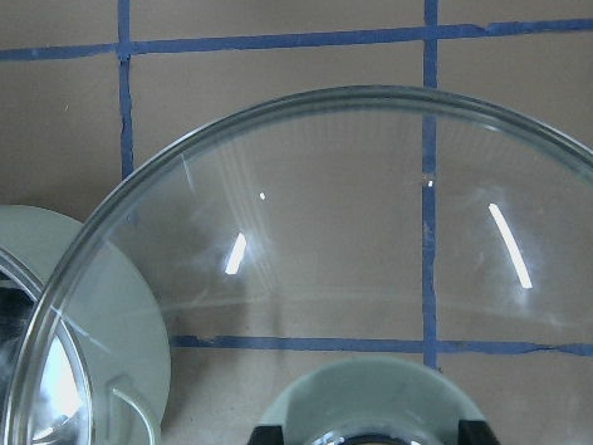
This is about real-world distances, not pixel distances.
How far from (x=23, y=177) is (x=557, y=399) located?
0.464m

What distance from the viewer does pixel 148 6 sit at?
1.560 ft

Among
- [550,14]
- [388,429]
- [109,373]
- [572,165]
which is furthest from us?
[550,14]

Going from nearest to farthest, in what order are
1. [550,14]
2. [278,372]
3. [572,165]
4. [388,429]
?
[388,429] < [572,165] < [550,14] < [278,372]

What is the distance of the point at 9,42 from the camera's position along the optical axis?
19.68 inches

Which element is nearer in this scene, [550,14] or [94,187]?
[550,14]

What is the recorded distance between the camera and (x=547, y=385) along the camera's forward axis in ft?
1.403

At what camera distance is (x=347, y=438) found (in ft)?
0.456

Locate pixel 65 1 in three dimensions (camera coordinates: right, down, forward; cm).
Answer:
(-18.6, -17.8, 48.9)

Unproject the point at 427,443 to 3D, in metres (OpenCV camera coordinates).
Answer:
(0.032, 0.053, 0.137)

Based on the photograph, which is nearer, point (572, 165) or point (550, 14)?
point (572, 165)

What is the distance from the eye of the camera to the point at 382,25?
44.1 cm

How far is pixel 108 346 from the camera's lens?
1.282 ft

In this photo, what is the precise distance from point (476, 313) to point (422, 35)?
212mm

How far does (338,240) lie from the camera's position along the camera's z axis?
451mm

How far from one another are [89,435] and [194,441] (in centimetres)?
13.5

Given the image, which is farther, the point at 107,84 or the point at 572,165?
the point at 107,84

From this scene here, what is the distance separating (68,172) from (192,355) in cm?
18.3

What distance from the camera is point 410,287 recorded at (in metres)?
0.445

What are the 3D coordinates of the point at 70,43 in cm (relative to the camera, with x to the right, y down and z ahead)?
(-18.3, -14.5, 48.9)

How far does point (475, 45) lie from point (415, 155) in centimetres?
9.2

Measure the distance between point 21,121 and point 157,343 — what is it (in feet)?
0.725

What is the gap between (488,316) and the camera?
0.434 metres
